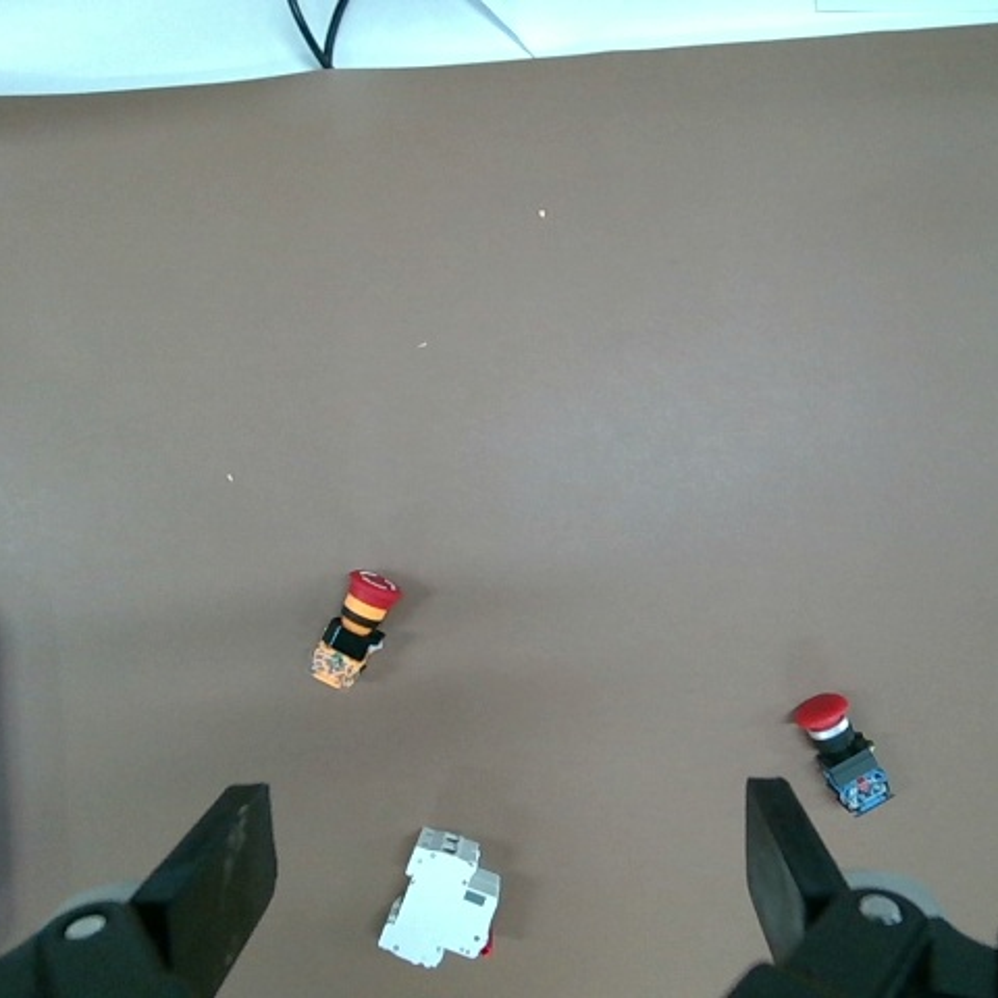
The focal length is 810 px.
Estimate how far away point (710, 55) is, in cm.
58.3
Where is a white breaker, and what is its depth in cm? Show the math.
Location: (439, 897)
Opposite edges: (406, 887), (492, 920)
Size in pixels = √((492 - 406)² + (920 - 887)²) = 92 px
Physical size ≈ 6.2 cm
Depth = focal length · physical size / size in pixels = 810 · 6.2 / 92 = 54.6 cm
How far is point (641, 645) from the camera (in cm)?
57.9
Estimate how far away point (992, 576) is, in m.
0.584
